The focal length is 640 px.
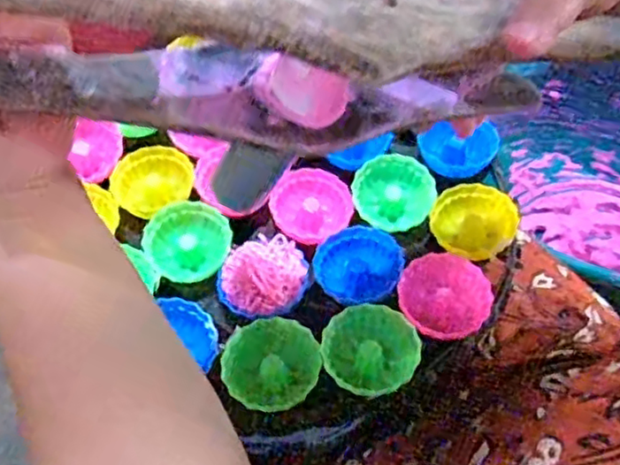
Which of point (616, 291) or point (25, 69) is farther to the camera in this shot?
point (616, 291)

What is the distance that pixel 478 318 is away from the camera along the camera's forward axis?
0.432m

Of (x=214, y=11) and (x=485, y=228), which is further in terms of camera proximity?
(x=485, y=228)

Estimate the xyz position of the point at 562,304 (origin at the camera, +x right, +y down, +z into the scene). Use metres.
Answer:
(0.236, 0.067, 0.599)

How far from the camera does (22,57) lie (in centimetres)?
24.0

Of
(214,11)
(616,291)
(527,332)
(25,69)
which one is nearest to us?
(214,11)

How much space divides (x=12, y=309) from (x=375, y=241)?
0.269m

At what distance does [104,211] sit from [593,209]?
2.411ft

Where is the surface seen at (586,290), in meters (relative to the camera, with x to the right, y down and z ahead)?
(0.270, 0.057, 0.626)

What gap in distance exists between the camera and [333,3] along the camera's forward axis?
23.4 cm

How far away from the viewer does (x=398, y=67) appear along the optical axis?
24.4 cm

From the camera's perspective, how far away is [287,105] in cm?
29.1

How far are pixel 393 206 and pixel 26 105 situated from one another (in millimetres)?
316

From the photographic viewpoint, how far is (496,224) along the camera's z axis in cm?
47.0

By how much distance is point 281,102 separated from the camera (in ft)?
0.950

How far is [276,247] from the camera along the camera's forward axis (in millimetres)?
448

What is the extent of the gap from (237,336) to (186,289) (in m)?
0.062

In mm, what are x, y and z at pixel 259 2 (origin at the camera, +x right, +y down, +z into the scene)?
(-17, -79, 221)

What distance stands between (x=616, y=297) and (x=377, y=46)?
56.1 cm

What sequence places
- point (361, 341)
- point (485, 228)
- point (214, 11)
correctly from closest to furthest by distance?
point (214, 11) < point (361, 341) < point (485, 228)

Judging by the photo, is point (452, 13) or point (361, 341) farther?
point (361, 341)

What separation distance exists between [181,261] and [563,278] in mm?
377

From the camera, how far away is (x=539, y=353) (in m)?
0.576
